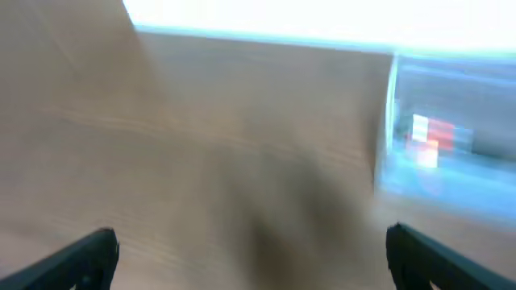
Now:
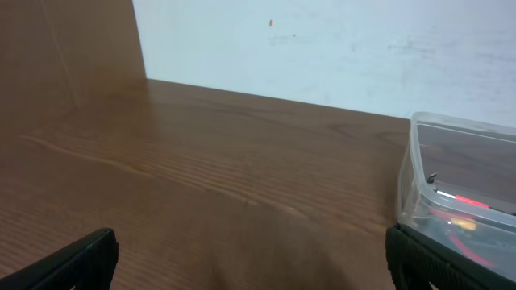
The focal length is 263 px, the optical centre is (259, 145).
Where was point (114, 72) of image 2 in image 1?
[102, 26]
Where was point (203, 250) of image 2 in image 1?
[222, 196]
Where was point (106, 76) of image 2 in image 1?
[95, 32]
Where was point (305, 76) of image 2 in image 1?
[296, 7]
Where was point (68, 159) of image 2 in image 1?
[91, 128]
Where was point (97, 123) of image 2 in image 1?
[103, 86]
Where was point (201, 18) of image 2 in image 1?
out of view
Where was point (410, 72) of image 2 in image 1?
out of view
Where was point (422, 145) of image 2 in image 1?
[406, 83]
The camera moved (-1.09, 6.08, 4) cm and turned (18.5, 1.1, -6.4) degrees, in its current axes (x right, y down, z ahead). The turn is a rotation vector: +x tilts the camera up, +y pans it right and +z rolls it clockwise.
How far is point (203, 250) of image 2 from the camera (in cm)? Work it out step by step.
Same point in image 1: (222, 196)
Lens distortion: small
Corrected for the turn = (222, 196) rotated by (-18.5, -1.1, 6.4) degrees = (201, 288)
Shift in y = 288 - 250 = 38 px
Pixels from centre = 288 - 145 = 143 px
Depth = (focal length · move down - pixels from centre · move ahead) / shift = (263 · 6.08 - 143 · 4) / 38 = (1599.04 - 572) / 38 = 1027.04 / 38 = 27.0 cm
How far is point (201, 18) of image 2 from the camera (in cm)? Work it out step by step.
Same point in image 1: out of view, so can't triangulate
Depth by eye ≈ 58.2 cm
